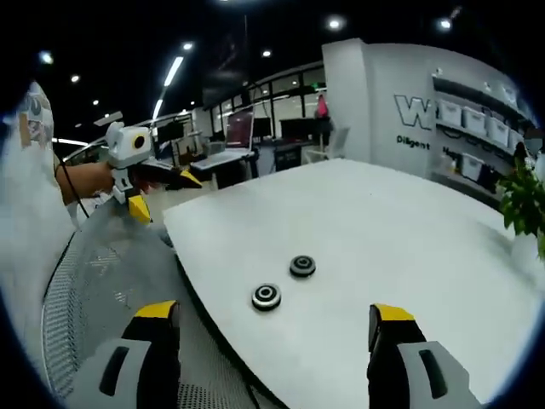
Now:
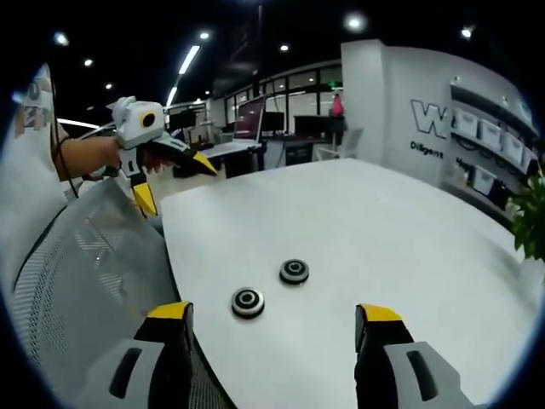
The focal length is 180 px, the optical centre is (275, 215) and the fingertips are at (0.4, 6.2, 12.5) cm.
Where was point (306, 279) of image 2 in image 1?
[313, 272]
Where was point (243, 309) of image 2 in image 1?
[262, 302]
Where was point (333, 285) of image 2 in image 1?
[338, 276]
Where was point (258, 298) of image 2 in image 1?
[275, 292]
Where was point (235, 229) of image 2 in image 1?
[242, 233]
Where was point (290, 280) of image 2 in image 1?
[300, 274]
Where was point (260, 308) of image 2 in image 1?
[277, 301]
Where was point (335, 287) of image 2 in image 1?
[340, 277]
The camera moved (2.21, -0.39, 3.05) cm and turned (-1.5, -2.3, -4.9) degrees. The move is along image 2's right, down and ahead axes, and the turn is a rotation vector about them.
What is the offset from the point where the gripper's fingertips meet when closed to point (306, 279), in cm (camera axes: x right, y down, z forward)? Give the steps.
In image 1: (313, 272)
Lens distortion: small
Corrected for the turn = (313, 272) rotated by (1.5, 2.3, 4.9) degrees = (315, 271)
Disparity in x = 315 - 306 = 9 px, too small to triangulate
Depth ~ 24.9 cm
Right of the camera ~ 4.5 cm
Down from the camera ~ 9.4 cm
From the fingertips = (right, down, depth) - fingertips = (4.5, 9.4, 24.9) - (0.4, 6.2, 12.5) = (4.1, 3.2, 12.4) cm
Would the fingertips close on that exact spot? no
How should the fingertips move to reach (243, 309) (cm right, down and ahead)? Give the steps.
In image 1: (262, 302)
Lens distortion: too large to triangulate
Depth ~ 19.3 cm
Right of the camera ~ -3.9 cm
Down from the camera ~ 11.3 cm
From the fingertips = (right, down, depth) - fingertips = (-3.9, 11.3, 19.3) - (0.4, 6.2, 12.5) = (-4.3, 5.1, 6.8) cm
Would the fingertips close on that exact spot? no
